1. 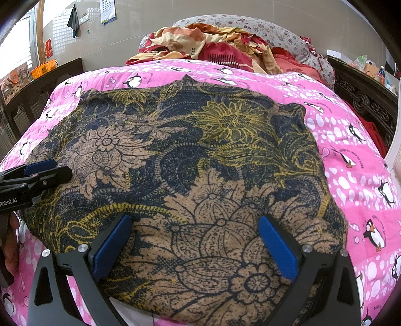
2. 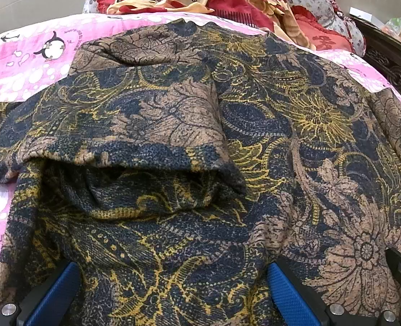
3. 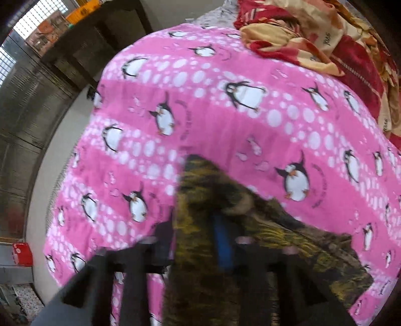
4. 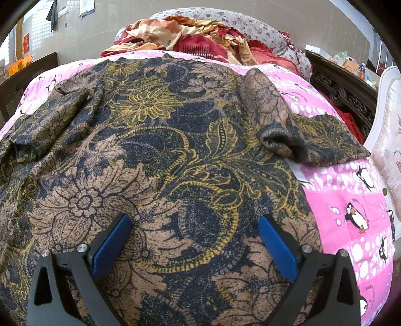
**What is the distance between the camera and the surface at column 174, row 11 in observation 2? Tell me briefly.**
That's 37.3 cm.

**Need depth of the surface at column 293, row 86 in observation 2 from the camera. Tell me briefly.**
Around 22.9 cm.

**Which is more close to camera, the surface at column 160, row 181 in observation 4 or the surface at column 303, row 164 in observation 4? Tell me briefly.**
Pretty sure it's the surface at column 160, row 181 in observation 4.

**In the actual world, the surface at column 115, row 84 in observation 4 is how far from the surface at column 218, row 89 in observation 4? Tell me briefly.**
Roughly 17.1 cm in a straight line.

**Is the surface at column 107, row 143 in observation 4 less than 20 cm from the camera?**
Yes.

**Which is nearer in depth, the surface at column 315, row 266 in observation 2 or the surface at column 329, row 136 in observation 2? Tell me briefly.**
The surface at column 315, row 266 in observation 2, I think.

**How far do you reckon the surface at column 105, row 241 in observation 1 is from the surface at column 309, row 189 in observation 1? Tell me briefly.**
approx 15.6 cm

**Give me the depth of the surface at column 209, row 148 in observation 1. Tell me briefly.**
Estimated at 15.4 cm.

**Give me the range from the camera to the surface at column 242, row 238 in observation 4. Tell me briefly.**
Estimated at 9.5 cm.

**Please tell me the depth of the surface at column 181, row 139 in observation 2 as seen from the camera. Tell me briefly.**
The surface at column 181, row 139 in observation 2 sits about 11.7 cm away.

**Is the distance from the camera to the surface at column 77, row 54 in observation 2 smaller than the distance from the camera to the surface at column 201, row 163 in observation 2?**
No.

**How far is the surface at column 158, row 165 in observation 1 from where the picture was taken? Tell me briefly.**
Roughly 13.7 cm from the viewpoint.

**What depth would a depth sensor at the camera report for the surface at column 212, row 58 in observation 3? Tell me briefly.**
It's about 19.9 cm away.

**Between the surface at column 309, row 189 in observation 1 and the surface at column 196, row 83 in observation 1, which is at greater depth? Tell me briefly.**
The surface at column 196, row 83 in observation 1, I'd say.

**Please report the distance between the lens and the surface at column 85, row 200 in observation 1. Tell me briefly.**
It's roughly 10.3 cm from the lens.

